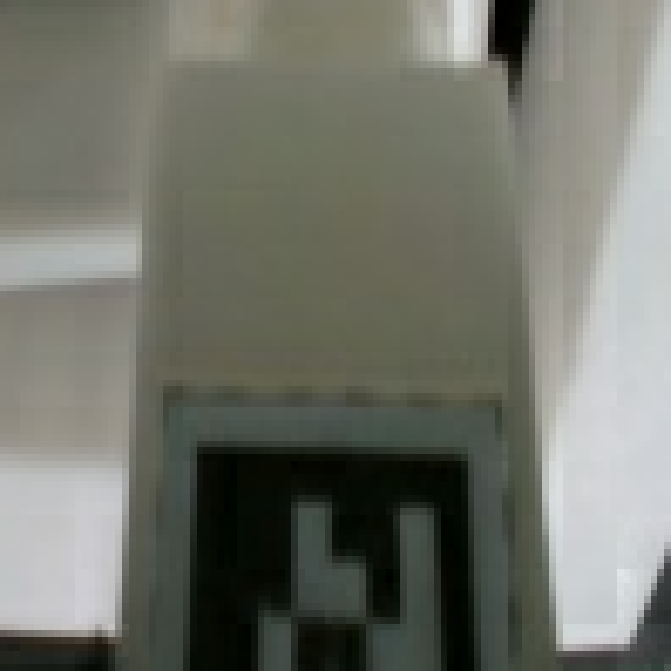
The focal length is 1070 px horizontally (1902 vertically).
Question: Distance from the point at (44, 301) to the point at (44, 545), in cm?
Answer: Approximately 1.9 cm.

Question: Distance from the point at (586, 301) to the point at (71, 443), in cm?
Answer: Approximately 6.7 cm.

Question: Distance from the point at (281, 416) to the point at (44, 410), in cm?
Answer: Approximately 6.9 cm.

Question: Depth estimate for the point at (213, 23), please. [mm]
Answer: Approximately 99 mm.

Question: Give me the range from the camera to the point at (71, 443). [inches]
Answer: Approximately 5.5 in.

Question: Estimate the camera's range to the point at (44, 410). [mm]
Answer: Approximately 139 mm.

